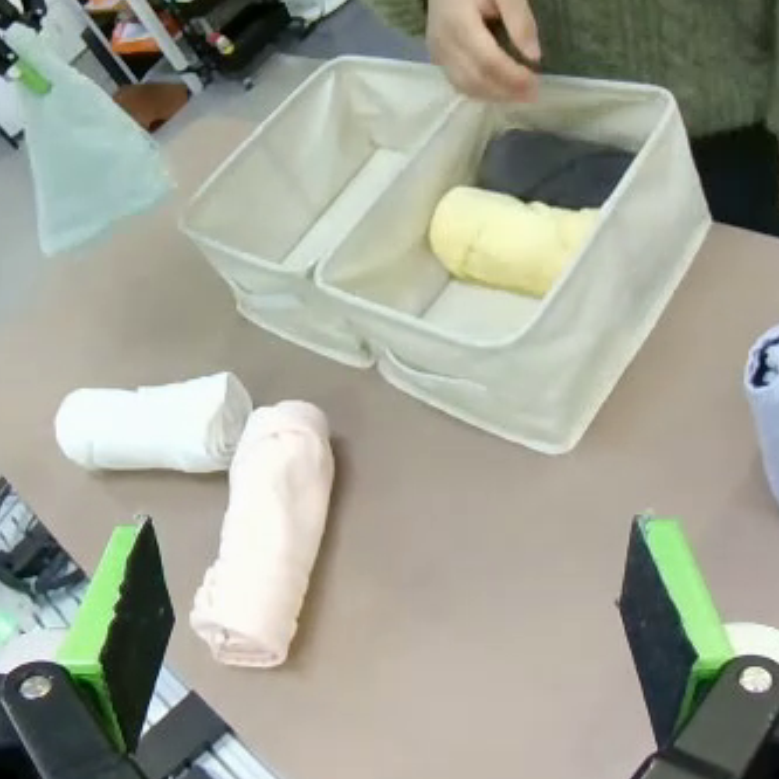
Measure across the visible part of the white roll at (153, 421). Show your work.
True size ≈ 8.1 cm
Endpoints: (149, 386), (159, 467)
Size in pixels = √((159 − 149)² + (467 − 386)²) = 82 px
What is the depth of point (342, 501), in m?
0.721
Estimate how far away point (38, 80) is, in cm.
65.0
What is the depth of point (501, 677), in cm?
56.3
